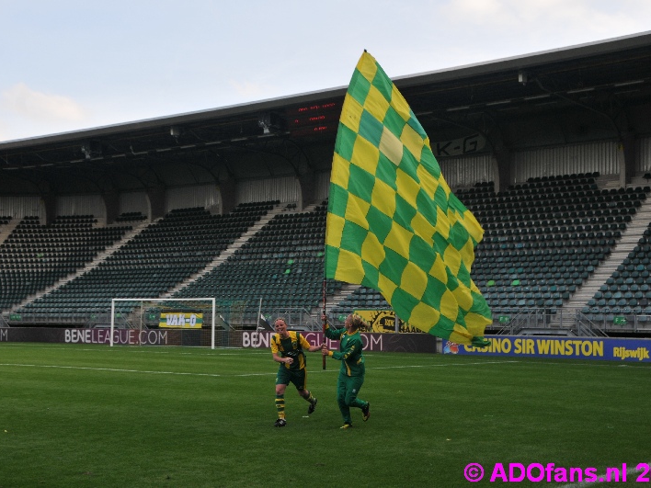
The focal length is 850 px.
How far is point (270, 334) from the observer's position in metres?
38.4

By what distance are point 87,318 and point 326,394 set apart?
3282 centimetres

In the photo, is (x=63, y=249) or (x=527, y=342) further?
(x=63, y=249)

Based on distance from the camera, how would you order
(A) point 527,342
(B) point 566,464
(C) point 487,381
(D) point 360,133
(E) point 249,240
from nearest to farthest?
(B) point 566,464, (D) point 360,133, (C) point 487,381, (A) point 527,342, (E) point 249,240

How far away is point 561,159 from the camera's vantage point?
44455 millimetres

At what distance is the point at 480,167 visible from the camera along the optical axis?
47.2 metres

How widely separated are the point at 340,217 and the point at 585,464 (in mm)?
4192

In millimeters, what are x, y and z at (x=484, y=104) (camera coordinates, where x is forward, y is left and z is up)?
(39836, -7455, 6570)

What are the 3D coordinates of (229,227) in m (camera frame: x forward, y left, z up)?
(54.38, 6.16, 1.06)

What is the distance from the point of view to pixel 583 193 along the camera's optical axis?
1653 inches

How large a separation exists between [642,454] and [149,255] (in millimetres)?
46391

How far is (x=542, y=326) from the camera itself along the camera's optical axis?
3418 cm

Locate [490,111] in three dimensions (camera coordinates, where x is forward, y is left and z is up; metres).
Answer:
(43.21, -8.41, 6.75)

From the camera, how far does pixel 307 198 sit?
52.9m

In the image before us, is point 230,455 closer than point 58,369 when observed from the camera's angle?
Yes

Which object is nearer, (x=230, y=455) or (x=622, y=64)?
(x=230, y=455)

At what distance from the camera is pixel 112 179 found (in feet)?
198

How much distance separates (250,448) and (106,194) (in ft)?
173

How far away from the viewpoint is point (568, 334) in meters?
33.5

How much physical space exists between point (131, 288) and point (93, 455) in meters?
41.4

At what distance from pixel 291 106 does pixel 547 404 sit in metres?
28.9

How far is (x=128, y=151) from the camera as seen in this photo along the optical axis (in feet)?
171

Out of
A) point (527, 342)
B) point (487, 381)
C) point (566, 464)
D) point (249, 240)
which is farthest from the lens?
point (249, 240)
